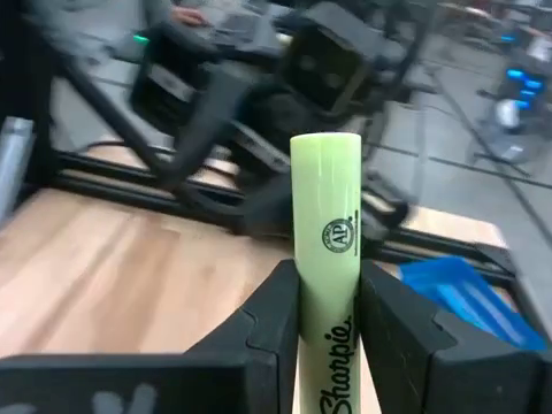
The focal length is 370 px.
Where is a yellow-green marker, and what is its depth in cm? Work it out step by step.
Pixel: (327, 151)
Opposite edges: (299, 273), (358, 273)
Apparent span = 358 - 299 = 59 px
True span ≈ 1.5 cm
Distance = focal length · true span / apparent span = 370 · 1.5 / 59 = 9.4 cm
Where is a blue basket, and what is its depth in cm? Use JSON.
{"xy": [444, 280], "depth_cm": 54.1}
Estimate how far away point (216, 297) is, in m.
0.460
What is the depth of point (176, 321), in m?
0.422
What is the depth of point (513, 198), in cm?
279.9
